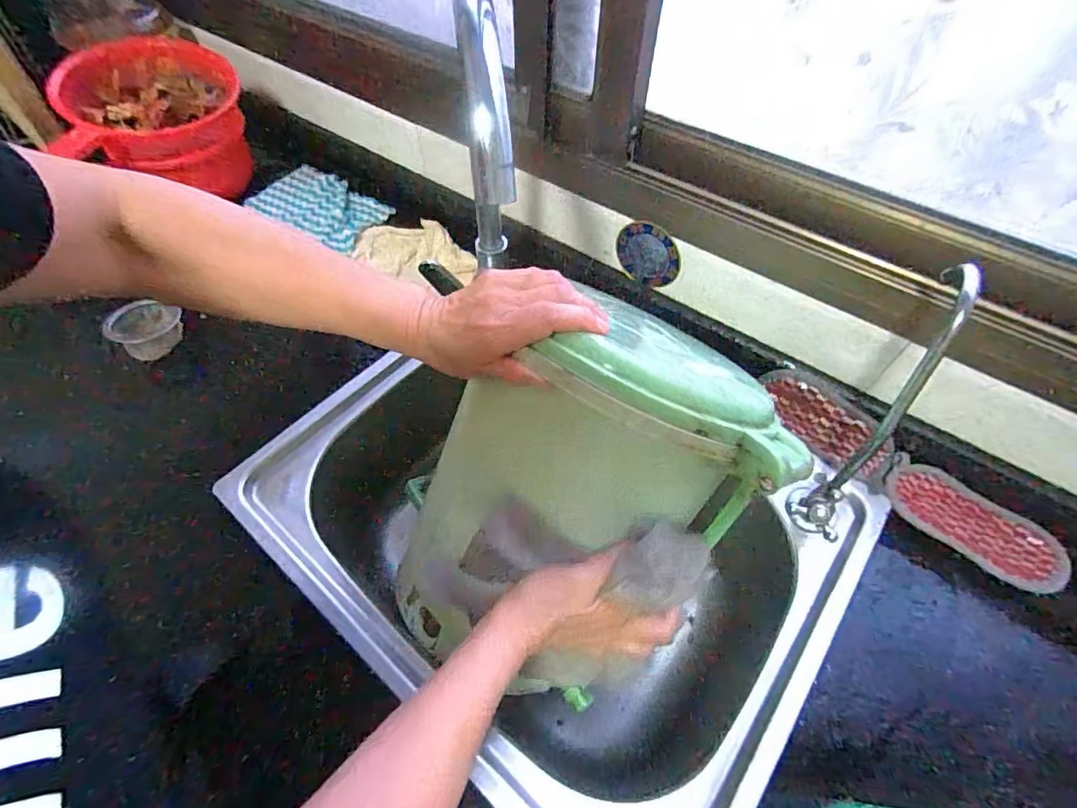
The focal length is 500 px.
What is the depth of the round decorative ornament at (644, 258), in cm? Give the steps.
Endpoints: (648, 222), (648, 288)
True size ~ 7.1 cm
Apparent size = 288 - 222 = 66 px
Distance from the camera = focal length * true size / apparent size = 500 * 7.1 / 66 = 53.8 cm
